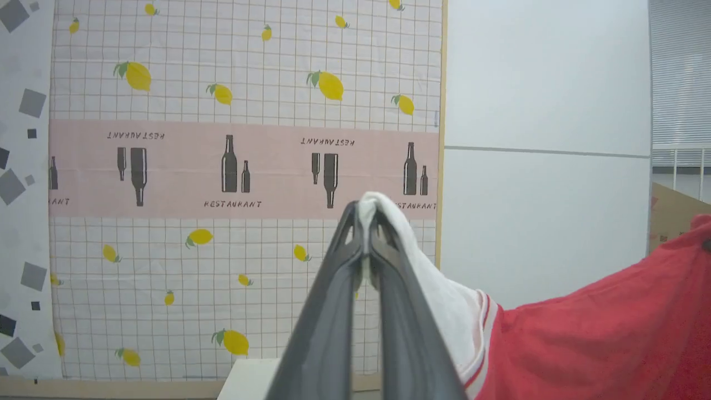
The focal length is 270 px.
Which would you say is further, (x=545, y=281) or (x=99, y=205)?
(x=545, y=281)

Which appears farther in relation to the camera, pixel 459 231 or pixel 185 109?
pixel 459 231

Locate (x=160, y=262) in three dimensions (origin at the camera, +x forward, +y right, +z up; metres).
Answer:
(0.838, -0.614, -0.231)

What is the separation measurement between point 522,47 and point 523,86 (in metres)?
0.151

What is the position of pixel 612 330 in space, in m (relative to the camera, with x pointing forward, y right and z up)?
(0.191, 0.193, -0.106)

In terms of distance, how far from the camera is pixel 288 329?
893 mm

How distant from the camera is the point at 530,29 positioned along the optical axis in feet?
3.418

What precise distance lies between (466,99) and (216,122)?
886mm

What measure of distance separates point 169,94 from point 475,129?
1.064 meters

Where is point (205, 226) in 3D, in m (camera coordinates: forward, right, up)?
(0.849, -0.474, -0.118)

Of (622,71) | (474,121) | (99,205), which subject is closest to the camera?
(99,205)

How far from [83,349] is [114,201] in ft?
1.658

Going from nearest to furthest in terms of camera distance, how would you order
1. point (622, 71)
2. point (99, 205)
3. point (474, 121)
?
point (99, 205) < point (474, 121) < point (622, 71)

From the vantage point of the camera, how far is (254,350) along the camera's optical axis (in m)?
0.884

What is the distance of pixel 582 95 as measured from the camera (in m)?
1.098

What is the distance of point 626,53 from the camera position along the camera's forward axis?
43.95 inches

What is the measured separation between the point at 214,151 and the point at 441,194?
0.762m

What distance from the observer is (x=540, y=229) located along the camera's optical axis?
118.2cm

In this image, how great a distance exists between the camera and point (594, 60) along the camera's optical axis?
109.5cm

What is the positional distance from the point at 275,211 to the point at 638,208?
167.2 centimetres

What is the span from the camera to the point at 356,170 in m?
0.903

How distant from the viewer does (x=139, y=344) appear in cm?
84.2
